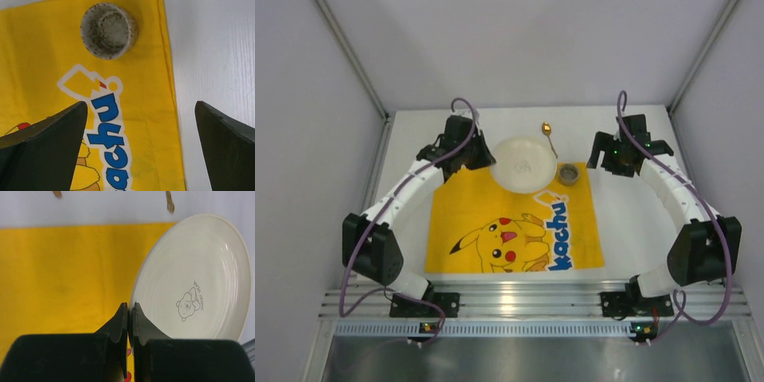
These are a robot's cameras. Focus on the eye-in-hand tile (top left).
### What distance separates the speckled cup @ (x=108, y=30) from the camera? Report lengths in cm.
I'd say 29.0cm.

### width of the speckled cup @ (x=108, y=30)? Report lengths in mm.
Roughly 72mm.

